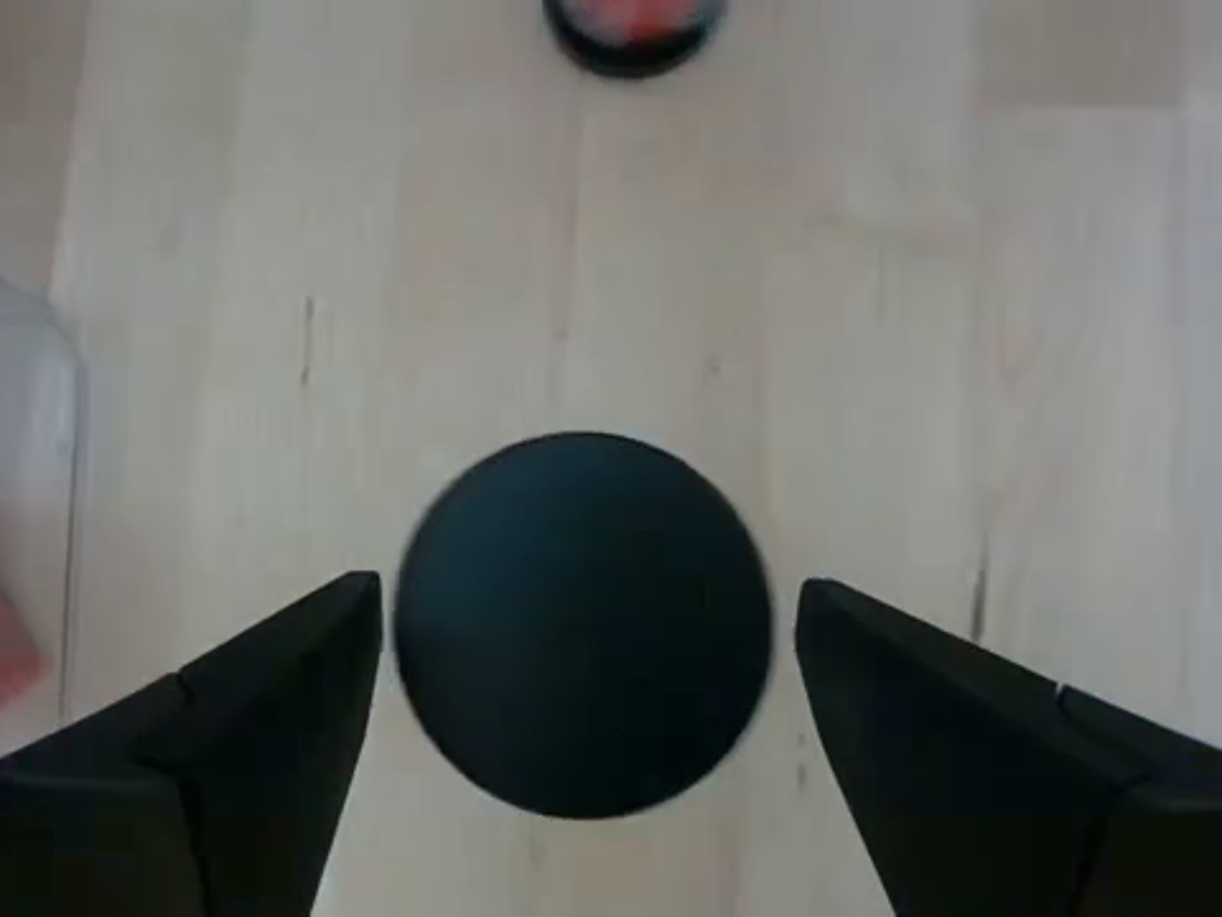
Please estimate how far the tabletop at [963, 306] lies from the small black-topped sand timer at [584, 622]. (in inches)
Roughly 6 in in a straight line.
